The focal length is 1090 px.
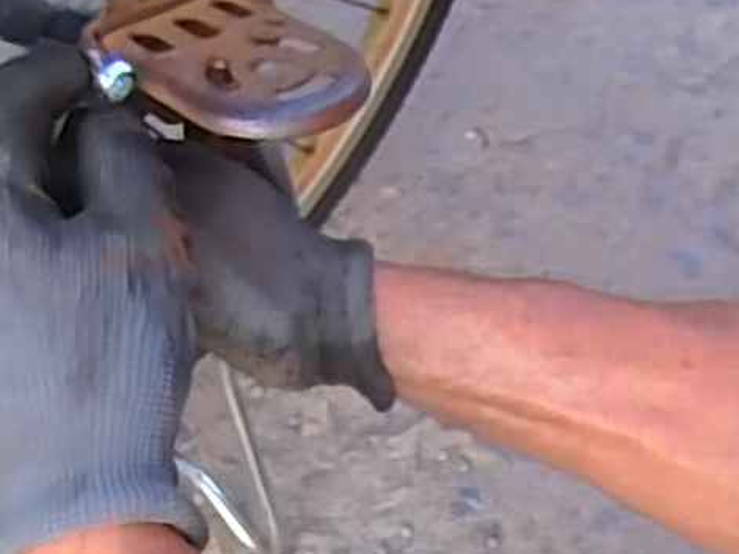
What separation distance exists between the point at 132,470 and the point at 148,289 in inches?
1.87

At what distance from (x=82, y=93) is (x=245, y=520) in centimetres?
36.6

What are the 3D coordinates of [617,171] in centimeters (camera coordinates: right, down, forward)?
(17.8, -7.5, 79.2)

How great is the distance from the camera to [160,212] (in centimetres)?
30.9

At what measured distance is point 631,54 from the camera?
864mm

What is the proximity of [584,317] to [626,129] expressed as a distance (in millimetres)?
480

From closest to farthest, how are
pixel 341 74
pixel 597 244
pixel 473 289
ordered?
pixel 341 74 < pixel 473 289 < pixel 597 244

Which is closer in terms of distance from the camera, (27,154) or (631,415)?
(27,154)

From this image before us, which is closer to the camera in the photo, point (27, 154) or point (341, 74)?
point (27, 154)

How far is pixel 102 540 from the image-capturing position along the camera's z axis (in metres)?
0.265

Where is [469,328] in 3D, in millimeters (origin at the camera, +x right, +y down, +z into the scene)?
(34, 18, 372)

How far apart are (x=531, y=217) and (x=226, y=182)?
0.418 m

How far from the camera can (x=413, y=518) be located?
0.645 meters

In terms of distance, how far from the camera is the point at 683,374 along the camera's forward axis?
0.356 meters

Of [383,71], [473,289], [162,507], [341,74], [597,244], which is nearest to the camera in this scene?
[162,507]

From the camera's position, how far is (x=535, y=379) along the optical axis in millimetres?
368

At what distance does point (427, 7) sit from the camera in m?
0.622

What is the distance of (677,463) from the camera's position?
356mm

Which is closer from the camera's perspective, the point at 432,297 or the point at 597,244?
the point at 432,297

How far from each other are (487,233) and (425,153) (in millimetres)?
83

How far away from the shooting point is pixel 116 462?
270 mm

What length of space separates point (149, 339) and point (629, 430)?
0.166 metres

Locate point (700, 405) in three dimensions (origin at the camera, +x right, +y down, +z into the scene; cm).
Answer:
(10.6, 4.1, 35.3)
